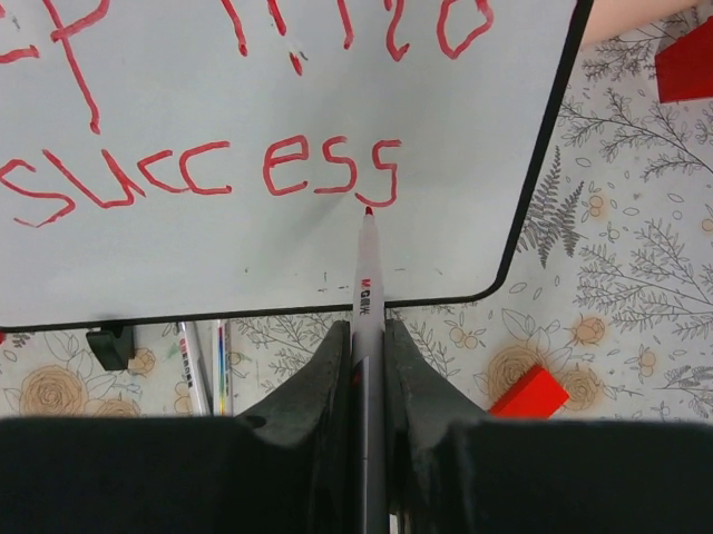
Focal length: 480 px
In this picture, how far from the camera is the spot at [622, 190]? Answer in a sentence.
As far as I can tell, the spot at [622, 190] is 30.7 centimetres from the camera.

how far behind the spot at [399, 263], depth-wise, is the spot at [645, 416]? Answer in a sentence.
With the spot at [399, 263] set to zero depth, the spot at [645, 416] sits at 5.1 centimetres.

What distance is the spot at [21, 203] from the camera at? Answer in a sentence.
In camera coordinates, the spot at [21, 203] has a depth of 20.6 centimetres.

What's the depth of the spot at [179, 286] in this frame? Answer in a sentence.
Seen from the camera, the spot at [179, 286] lies at a depth of 25.7 centimetres.

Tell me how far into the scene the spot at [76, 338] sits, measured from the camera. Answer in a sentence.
Seen from the camera, the spot at [76, 338] lies at a depth of 29.8 centimetres.

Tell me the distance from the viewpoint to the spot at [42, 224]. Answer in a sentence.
The distance from the camera to the spot at [42, 224] is 21.6 centimetres.

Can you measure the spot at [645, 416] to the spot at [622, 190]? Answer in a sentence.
Between the spot at [645, 416] and the spot at [622, 190], the distance is 14.9 centimetres.

